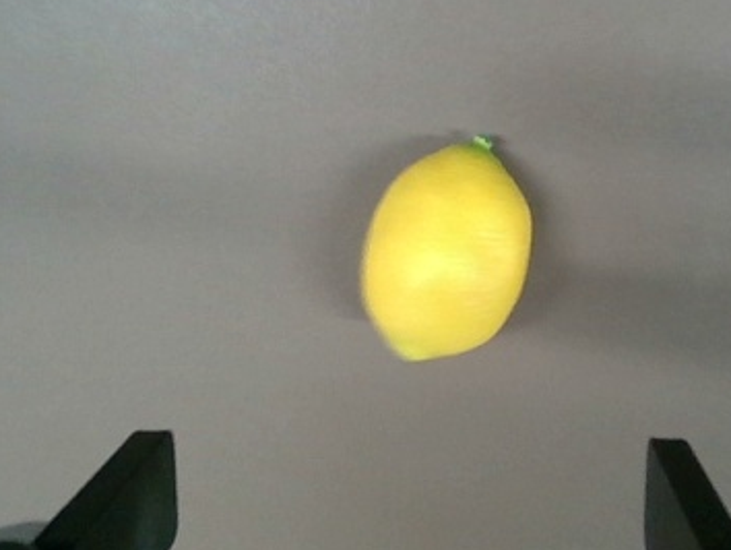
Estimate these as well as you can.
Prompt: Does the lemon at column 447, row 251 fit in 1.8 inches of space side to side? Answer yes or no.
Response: No.

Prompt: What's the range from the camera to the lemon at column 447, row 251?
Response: 0.302 metres.

